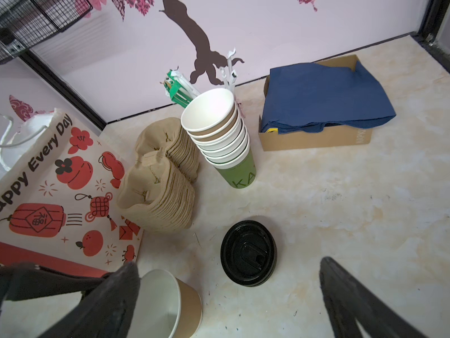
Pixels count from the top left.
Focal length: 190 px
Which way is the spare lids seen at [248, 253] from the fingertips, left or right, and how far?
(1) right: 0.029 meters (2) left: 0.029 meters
1
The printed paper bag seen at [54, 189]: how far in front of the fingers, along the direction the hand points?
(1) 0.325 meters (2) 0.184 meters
2
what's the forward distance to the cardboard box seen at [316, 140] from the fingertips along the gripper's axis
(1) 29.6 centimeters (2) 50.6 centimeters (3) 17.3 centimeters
1
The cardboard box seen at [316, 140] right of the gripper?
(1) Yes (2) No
1
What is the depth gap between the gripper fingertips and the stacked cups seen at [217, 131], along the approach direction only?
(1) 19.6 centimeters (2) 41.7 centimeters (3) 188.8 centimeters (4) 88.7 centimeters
1
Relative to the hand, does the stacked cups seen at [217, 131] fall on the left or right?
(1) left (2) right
1
